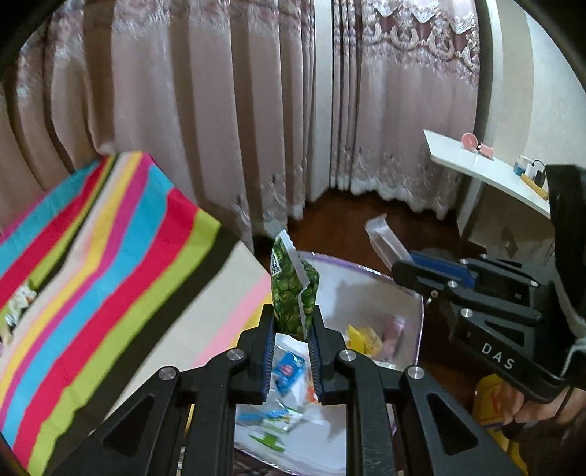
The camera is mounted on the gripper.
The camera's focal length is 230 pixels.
nearest pick (the surface at (126, 366), the surface at (279, 303)): The surface at (279, 303)
the surface at (452, 380) distance from viewpoint: 0.68 m
lens-to-surface at (108, 169) distance: 0.38 m
the surface at (133, 176) depth value: 0.33 m
the surface at (279, 219) z distance from camera: 1.11 m
distance the surface at (238, 279) to the surface at (108, 169): 0.44 m
